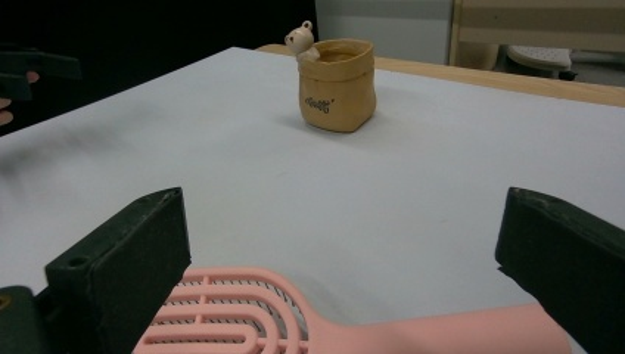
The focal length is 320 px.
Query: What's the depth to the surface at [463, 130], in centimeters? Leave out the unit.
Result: 30.6
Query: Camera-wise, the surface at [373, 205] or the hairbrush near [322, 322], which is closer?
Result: hairbrush near [322, 322]
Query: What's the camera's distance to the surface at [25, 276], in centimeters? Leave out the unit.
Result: 24.6
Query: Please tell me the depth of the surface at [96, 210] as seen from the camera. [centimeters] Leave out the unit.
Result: 30.0
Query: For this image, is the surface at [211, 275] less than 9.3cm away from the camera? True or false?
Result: false
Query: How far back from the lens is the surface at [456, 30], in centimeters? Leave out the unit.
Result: 134.2
